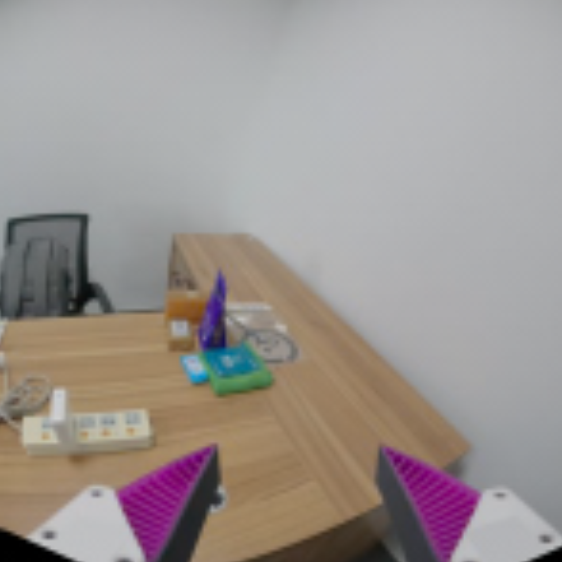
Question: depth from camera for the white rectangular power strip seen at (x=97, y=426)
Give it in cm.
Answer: The white rectangular power strip seen at (x=97, y=426) sits about 49.6 centimeters away.

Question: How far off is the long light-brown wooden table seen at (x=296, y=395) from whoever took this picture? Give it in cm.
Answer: I'd say 75.8 centimeters.

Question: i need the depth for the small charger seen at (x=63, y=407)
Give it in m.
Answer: Approximately 0.423 meters.

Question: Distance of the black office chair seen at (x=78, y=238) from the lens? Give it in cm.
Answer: That's 122.2 centimeters.

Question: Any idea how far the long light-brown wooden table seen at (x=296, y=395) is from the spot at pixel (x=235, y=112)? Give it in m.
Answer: Roughly 1.702 meters.

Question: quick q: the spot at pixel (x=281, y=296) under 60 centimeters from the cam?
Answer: no

